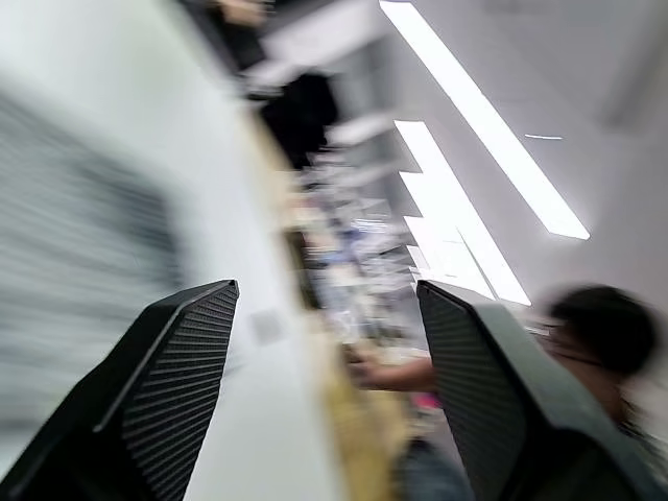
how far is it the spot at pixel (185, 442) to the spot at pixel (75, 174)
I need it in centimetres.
21.0 cm
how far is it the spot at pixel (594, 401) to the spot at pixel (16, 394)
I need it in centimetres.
19.1 cm
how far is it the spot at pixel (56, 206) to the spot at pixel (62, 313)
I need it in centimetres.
6.7 cm
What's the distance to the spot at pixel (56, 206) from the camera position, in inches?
7.2 in
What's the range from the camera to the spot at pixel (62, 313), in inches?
6.3 in
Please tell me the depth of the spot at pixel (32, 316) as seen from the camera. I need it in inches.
5.8 in
